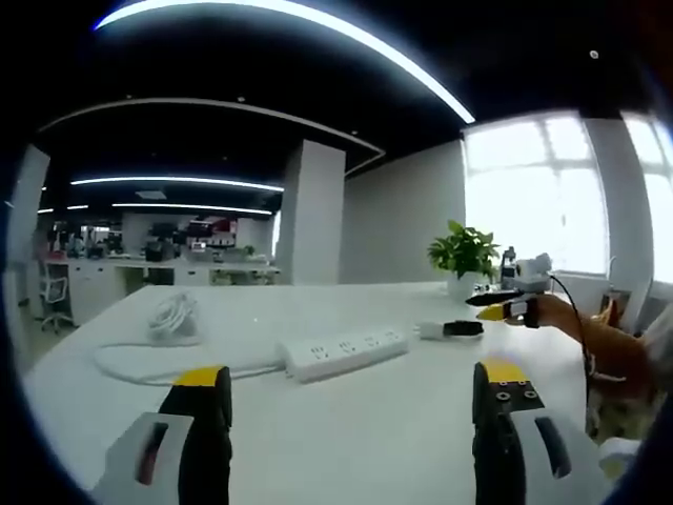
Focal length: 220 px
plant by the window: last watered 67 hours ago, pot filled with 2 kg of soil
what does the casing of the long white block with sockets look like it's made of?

it looks like it's made of plastic.

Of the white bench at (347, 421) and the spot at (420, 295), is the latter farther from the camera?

yes

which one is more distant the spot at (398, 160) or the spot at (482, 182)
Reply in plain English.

Between the spot at (398, 160) and the spot at (482, 182), the more distant from the lens is the spot at (398, 160).

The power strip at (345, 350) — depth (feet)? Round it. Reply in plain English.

The camera's distance to the power strip at (345, 350) comes out to 1 ft.

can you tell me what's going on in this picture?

a gripper with yellow-tipped fingers is over a white table in an office, with a power strip and its coiled cord on the table and someone's arm reaching in from the right with a similar yellow-tipped tool.

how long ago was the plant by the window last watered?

67 hours ago

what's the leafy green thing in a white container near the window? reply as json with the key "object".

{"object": "potted plant"}

